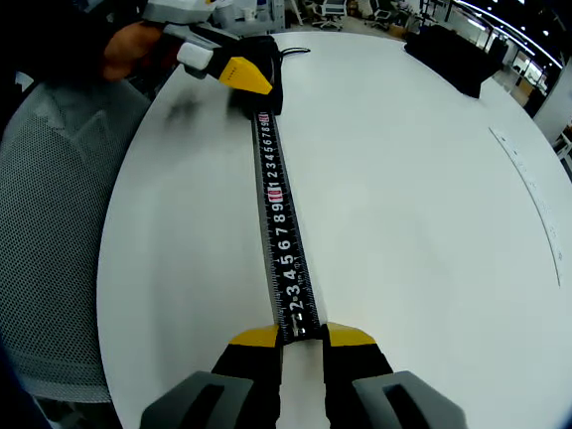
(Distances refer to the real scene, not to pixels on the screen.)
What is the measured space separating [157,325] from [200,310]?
0.140 feet

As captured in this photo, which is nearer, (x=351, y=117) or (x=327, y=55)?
(x=351, y=117)

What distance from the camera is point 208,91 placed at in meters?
0.263

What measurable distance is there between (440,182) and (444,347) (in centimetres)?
15.2

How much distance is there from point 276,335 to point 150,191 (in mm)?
182

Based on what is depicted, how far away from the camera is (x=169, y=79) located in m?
0.323

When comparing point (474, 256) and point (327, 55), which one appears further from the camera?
point (327, 55)

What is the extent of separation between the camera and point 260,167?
0.164 metres

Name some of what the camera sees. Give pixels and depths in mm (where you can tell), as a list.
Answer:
- mesh chair (40,240)
- blade (280,235): 134 mm

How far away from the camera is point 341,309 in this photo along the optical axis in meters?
0.125

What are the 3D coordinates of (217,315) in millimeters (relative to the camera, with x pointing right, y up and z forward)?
(-47, -68, 127)

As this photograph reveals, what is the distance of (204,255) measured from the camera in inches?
5.82

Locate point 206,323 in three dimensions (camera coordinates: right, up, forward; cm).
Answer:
(-5.6, -7.4, 12.5)

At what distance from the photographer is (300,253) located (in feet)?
0.427

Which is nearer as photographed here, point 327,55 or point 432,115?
point 432,115

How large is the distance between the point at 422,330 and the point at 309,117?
0.741 feet

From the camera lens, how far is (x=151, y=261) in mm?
147

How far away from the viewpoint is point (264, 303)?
13.0 centimetres
